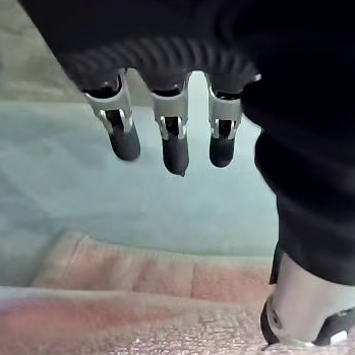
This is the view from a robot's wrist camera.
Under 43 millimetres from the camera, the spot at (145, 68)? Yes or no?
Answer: no
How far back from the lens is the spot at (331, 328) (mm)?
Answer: It's 86 millimetres away.
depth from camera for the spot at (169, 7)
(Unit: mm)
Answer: It's 67 millimetres away.
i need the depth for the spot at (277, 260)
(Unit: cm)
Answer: Roughly 9 centimetres.
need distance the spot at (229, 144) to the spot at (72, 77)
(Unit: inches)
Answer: Around 3 inches, point to point.
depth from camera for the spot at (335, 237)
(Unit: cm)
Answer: Looks like 6 centimetres.
